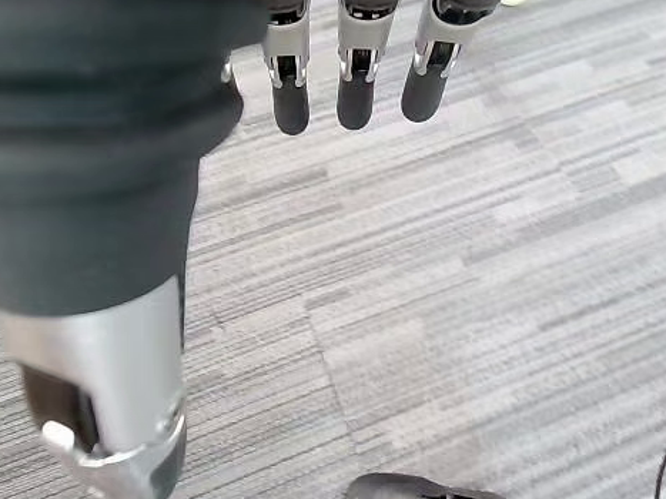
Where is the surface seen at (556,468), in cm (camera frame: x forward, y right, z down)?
(55.6, 25.0, 24.9)

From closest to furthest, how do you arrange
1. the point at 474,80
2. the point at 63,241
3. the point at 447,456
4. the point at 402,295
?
1. the point at 63,241
2. the point at 447,456
3. the point at 402,295
4. the point at 474,80

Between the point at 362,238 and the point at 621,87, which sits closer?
the point at 362,238

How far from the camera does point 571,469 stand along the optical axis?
556 mm

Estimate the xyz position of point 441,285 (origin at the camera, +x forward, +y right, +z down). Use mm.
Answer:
(636, 143, 49)

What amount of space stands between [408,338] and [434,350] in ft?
0.11

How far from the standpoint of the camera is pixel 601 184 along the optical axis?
72.9 cm

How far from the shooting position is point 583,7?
0.90 metres

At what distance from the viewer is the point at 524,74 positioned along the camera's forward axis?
2.679 ft

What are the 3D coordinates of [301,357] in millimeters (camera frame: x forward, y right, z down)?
(573, -41, 137)

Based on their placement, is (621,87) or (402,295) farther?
(621,87)

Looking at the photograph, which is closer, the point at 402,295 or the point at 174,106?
the point at 174,106

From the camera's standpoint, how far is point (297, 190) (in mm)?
677

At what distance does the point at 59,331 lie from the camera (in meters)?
0.06

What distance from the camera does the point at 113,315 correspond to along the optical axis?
6.0 centimetres

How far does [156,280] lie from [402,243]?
60.7cm

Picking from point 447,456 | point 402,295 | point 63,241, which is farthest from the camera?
point 402,295

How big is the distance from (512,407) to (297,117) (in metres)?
0.52

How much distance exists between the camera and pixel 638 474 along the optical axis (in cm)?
56.2

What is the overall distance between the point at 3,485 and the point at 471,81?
88.6 centimetres

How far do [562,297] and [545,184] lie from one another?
176 millimetres

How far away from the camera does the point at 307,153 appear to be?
0.71 metres

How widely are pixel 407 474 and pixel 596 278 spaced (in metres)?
0.37
